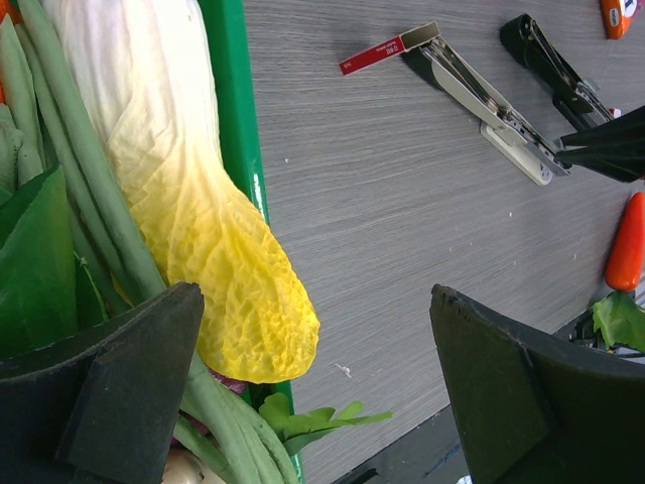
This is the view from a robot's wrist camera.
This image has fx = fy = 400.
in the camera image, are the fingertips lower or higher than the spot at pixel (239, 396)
Higher
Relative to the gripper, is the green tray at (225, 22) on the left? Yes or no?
Yes
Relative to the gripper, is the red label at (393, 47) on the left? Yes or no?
No
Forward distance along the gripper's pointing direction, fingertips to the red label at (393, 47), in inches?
8
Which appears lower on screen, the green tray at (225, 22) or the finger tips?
The finger tips
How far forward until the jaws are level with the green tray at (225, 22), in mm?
137
